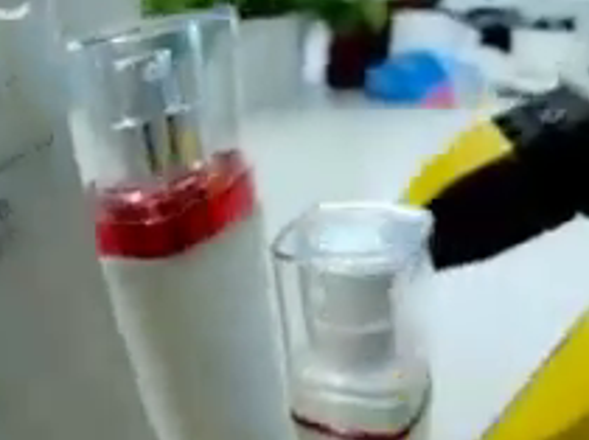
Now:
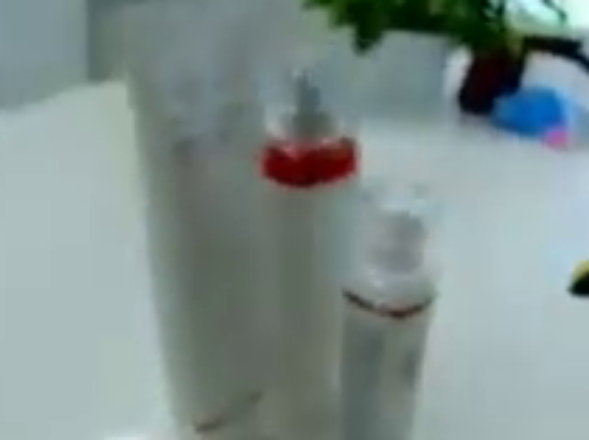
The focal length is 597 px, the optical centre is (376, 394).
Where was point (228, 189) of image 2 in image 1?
[38, 310]
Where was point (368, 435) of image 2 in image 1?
out of view
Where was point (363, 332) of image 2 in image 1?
out of view
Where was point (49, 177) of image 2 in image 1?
out of view
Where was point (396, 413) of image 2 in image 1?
out of view
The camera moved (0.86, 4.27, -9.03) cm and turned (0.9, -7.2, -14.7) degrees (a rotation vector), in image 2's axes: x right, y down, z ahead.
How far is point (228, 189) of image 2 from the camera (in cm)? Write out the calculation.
Same point in image 1: (38, 310)
Lens distortion: too large to triangulate
Depth ≈ 18.5 cm
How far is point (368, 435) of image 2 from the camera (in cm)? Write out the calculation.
Same point in image 1: out of view, so can't triangulate
Depth ≈ 25.8 cm
